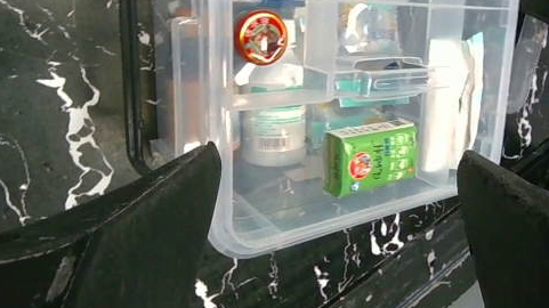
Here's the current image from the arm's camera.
How much more forward travel do the fingers need to be level with the green packet?

About 5.0cm

How far is it from the fingertips to the white bottle at 274,132?

About 16.5cm

Must the jaws be moved left so they line up with the green packet?

Nope

